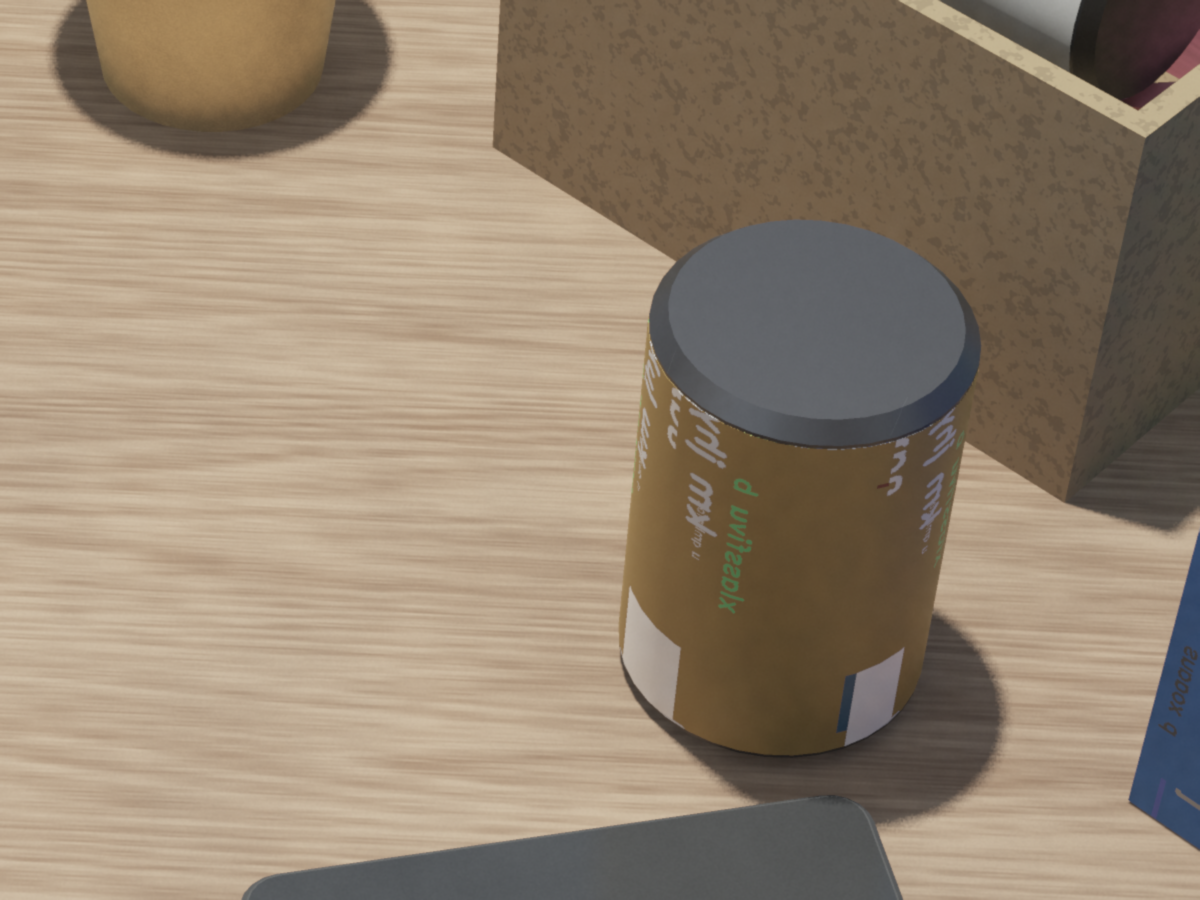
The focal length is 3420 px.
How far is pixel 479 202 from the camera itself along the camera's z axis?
3.104ft

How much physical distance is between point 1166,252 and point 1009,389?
5.6cm

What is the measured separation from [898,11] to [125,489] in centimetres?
22.6

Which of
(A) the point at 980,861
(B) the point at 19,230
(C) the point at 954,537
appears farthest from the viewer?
(B) the point at 19,230

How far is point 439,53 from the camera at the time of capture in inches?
39.10

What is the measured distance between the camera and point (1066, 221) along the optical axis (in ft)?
2.70

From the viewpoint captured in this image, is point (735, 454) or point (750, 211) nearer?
point (735, 454)

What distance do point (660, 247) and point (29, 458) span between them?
18.5 cm

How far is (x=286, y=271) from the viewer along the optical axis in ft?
3.02

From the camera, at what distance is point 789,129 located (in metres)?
0.87

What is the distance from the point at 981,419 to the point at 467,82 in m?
0.20

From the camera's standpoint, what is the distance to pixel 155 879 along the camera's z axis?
30.30 inches

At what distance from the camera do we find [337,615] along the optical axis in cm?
83.1

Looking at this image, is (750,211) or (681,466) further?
(750,211)

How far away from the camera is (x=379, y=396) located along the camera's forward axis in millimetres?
888

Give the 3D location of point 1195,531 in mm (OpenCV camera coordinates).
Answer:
(152, 21, 871)

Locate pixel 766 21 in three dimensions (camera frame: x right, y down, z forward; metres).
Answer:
(0.042, -0.108, 0.860)

